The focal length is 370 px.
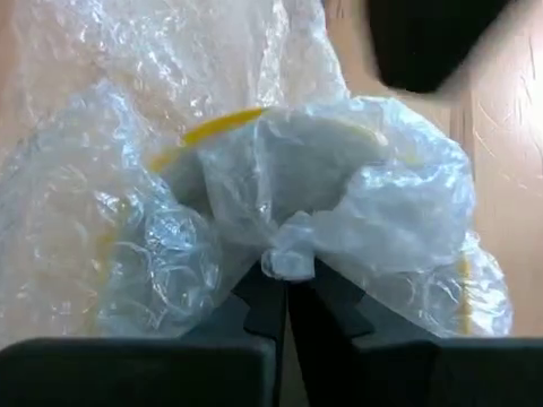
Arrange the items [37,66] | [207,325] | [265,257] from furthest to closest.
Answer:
1. [37,66]
2. [265,257]
3. [207,325]

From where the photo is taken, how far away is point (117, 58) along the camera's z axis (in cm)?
17.5

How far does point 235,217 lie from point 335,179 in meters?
0.03

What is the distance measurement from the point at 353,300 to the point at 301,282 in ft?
0.05

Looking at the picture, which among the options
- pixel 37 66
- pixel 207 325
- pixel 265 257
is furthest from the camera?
pixel 37 66

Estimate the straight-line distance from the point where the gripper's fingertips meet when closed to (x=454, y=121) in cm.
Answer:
14.5

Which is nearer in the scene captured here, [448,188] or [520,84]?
[448,188]

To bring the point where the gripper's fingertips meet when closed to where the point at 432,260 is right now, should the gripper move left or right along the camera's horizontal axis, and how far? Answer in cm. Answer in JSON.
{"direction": "right", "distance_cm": 3.7}

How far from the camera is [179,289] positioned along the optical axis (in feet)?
0.34

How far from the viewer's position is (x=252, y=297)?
71 millimetres

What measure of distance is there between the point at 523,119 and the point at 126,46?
218 millimetres

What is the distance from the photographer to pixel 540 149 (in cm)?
20.8

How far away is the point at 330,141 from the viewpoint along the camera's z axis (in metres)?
0.10

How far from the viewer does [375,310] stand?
0.07 m

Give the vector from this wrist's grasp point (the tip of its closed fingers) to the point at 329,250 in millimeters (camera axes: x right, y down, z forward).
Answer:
(7, -7, -15)

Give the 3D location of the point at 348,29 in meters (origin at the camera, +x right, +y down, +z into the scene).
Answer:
(0.042, -0.095, 0.201)

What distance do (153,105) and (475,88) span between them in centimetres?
17.6

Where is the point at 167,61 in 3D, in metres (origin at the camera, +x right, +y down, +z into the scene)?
(-0.051, -0.070, 0.179)

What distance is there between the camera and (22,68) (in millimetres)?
166

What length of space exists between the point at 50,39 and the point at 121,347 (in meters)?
0.19

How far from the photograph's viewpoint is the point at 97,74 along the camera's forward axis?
0.569 ft

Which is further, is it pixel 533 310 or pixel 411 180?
pixel 533 310

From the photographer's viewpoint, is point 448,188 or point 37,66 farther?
point 37,66

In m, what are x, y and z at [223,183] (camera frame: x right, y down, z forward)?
(-0.014, -0.006, 0.106)

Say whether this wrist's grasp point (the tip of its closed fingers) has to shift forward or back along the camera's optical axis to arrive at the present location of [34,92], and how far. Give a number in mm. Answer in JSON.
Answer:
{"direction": "forward", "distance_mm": 57}

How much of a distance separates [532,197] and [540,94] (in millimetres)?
63

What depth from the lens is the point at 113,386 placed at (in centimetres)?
3.6
